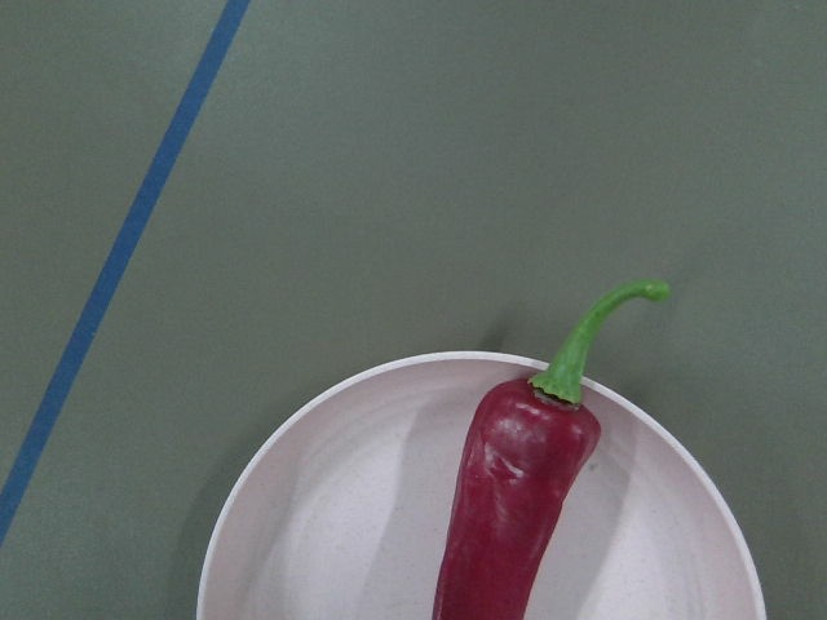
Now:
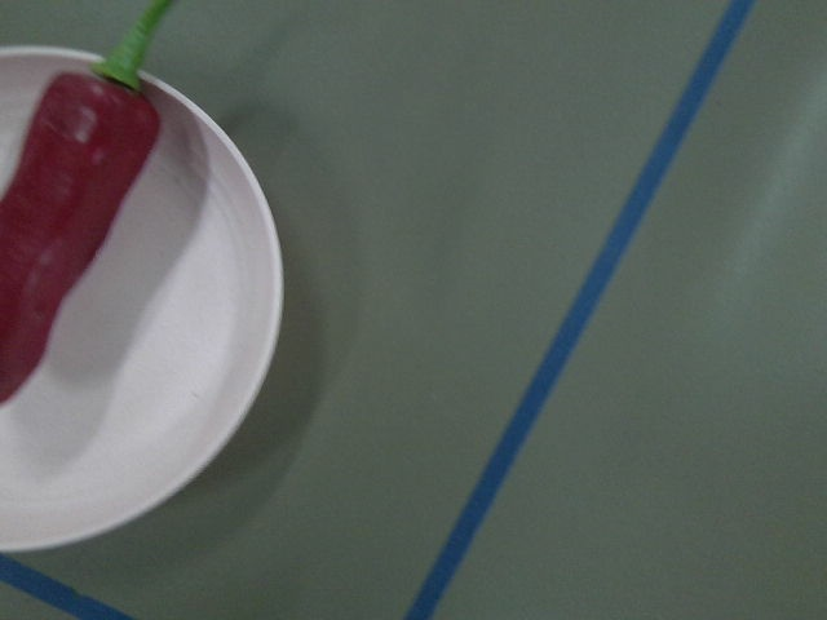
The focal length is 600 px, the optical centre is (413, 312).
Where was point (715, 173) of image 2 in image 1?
out of view
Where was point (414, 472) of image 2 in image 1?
out of view
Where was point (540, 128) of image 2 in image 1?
out of view
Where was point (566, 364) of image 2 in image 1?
out of view
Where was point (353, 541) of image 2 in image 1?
out of view
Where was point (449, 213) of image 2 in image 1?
out of view
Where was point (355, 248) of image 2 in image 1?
[799, 533]
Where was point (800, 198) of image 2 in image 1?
out of view
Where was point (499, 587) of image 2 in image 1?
out of view
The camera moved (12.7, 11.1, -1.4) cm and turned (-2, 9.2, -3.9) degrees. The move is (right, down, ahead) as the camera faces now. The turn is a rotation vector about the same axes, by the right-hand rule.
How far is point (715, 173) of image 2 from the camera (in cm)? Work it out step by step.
In image 1: out of view, so can't triangulate
Depth by eye: about 27.9 cm
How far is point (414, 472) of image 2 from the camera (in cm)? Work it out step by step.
In image 1: out of view, so can't triangulate
Depth by eye: about 25.9 cm
